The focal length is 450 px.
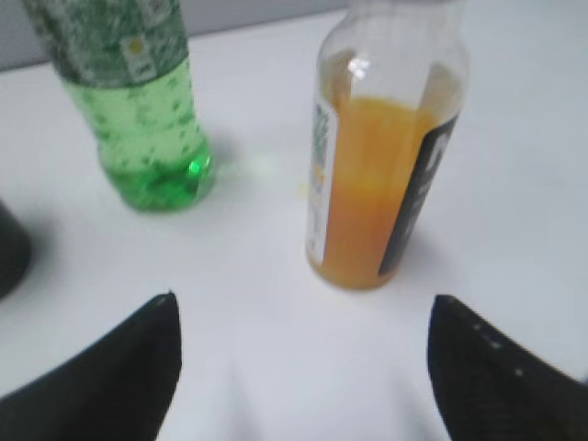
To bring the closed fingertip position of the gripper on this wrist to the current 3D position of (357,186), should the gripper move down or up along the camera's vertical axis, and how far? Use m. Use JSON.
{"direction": "up", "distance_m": 0.041}

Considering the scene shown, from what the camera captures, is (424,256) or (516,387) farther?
(424,256)

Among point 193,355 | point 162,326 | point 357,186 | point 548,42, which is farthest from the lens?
point 548,42

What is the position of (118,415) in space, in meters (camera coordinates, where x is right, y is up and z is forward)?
(-0.033, -0.038, 0.083)

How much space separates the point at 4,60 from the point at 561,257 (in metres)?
0.431

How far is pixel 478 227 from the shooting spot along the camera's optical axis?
10.45 inches

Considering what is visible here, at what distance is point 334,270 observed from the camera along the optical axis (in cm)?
22.9

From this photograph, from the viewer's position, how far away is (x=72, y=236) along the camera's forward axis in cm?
26.0

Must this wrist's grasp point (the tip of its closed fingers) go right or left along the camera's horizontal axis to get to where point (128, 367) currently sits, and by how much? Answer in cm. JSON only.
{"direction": "left", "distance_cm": 3.5}

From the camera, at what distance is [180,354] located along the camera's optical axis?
118mm

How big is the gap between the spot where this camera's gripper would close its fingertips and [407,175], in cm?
7.4

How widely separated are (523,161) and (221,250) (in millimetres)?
204

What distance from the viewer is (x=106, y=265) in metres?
0.248

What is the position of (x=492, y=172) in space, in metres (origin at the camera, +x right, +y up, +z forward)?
(0.126, 0.023, 0.293)

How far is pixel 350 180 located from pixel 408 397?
10.8 centimetres

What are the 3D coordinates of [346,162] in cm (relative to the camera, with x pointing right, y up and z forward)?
(1.8, 1.7, 16.5)

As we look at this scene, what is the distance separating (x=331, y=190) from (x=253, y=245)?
8.8cm

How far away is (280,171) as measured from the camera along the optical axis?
0.961ft

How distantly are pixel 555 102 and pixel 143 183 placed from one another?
0.297 m

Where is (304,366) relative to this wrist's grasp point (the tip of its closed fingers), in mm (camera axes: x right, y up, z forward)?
(2, -43, 96)

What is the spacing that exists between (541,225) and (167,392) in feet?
0.781

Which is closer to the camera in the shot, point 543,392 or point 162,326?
point 543,392

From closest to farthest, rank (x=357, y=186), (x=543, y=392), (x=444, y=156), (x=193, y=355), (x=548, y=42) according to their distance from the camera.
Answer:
(x=543, y=392)
(x=357, y=186)
(x=193, y=355)
(x=444, y=156)
(x=548, y=42)

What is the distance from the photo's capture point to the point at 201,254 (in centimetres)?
25.2

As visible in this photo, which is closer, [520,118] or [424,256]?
[424,256]

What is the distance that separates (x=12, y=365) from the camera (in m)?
0.216

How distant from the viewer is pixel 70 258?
25.1cm
